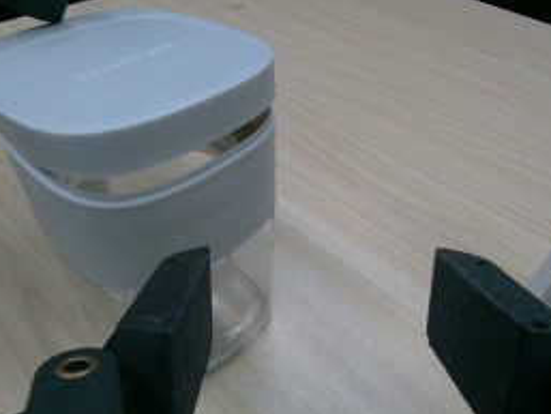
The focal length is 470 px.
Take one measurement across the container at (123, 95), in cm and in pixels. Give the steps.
Actual size: about 7.2 cm
Edges: (24, 187), (273, 187)
Apparent size = 273 - 24 = 249 px
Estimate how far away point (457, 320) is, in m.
0.090
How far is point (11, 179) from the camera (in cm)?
27.5
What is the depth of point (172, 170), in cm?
12.2
